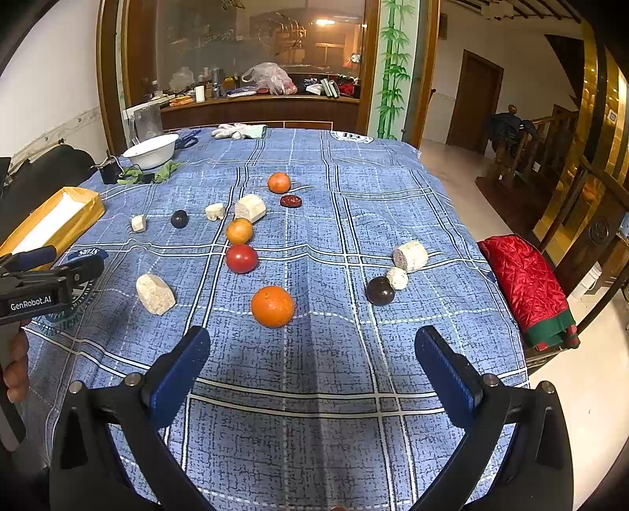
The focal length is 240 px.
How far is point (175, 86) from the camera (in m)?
0.93
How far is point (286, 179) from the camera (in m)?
0.35
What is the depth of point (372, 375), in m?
0.16
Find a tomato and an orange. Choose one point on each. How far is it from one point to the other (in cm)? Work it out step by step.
Tomato: at (241, 258), depth ≈ 22.9 cm
Orange: at (271, 304), depth ≈ 18.6 cm
Gap across the image ≈ 5.2 cm
Depth gap = 22.9 − 18.6 = 4.3 cm
Total distance = √(gap across the image² + depth gap²) = √(5.2² + 4.3²) = 6.7 cm
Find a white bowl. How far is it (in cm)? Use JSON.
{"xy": [151, 153], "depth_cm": 42.2}
